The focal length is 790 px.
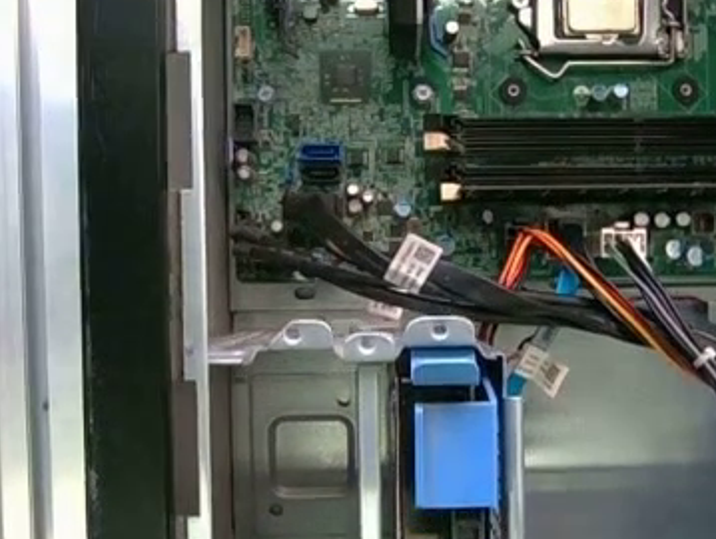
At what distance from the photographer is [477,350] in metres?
0.20

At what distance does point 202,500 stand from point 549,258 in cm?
18.1

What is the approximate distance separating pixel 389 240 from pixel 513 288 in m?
0.07

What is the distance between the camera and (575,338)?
34.8cm

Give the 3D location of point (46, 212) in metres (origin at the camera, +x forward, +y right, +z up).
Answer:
(0.357, -0.136, 0.025)

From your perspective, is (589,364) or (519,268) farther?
(589,364)

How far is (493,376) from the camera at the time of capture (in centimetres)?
20.6

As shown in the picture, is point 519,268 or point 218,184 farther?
point 218,184

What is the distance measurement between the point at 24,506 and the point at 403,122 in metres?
0.24

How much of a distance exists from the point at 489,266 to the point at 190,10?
0.599ft

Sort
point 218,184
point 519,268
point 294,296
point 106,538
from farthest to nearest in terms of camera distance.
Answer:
point 294,296, point 218,184, point 519,268, point 106,538

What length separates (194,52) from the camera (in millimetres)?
187

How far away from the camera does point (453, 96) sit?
334 millimetres

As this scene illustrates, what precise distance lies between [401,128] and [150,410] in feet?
0.63

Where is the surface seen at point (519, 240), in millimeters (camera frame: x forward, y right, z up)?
(301, 62, 11)

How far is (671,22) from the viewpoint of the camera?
0.33m

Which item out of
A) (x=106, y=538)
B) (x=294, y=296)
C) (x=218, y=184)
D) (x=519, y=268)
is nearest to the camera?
(x=106, y=538)

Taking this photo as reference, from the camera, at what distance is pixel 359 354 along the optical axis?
19.4 cm

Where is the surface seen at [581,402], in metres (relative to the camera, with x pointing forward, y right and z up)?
(0.348, 0.101, -0.060)

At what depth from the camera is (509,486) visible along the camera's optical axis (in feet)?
0.66

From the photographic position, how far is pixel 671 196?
32.8 cm

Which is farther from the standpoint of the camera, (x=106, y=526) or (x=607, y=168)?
(x=607, y=168)

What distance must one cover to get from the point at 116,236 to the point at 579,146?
21.2 centimetres
